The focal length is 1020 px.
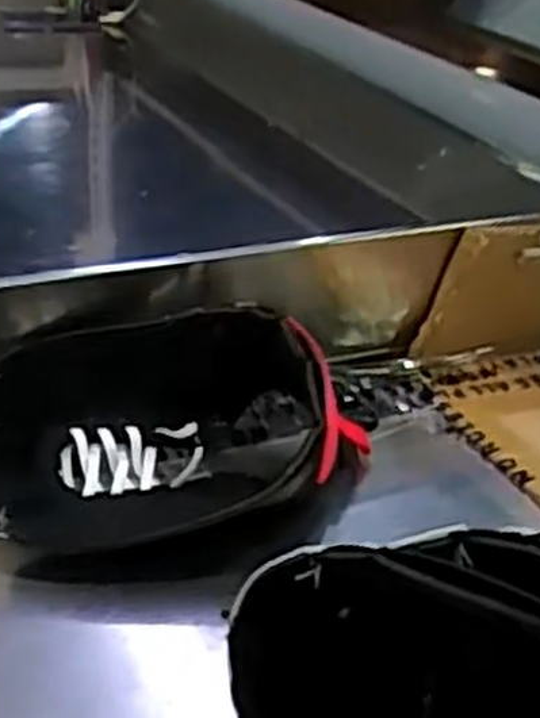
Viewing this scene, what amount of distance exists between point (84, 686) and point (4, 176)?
674 mm

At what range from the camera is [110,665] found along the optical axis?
1.640ft

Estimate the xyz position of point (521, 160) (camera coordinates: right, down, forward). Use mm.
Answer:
(324, -257, 1334)

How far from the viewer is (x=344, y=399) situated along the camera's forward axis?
0.73 m

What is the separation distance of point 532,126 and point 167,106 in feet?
1.80

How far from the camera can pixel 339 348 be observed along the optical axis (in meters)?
0.77

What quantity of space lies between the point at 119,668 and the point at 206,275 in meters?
0.26

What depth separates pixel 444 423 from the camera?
0.71 meters

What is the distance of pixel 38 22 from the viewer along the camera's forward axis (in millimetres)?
1715

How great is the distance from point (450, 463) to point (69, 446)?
244mm

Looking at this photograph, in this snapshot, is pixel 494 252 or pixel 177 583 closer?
pixel 177 583

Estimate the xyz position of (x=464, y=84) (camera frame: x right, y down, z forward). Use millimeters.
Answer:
(239, -337, 1254)

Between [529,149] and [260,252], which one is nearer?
[260,252]

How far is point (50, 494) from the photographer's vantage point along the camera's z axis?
1.919ft

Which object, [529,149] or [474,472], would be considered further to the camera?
[529,149]

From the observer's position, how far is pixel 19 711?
468 millimetres

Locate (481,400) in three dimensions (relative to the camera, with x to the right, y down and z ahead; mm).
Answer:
(147, 29, 739)

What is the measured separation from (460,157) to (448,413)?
72.1 cm

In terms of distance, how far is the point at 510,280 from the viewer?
771 mm

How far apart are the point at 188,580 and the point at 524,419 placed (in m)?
0.28

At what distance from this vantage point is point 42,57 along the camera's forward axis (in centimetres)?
182.2

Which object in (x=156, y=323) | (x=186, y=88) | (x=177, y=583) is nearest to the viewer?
(x=177, y=583)

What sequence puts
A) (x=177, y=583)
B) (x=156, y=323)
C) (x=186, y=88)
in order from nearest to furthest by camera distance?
1. (x=177, y=583)
2. (x=156, y=323)
3. (x=186, y=88)
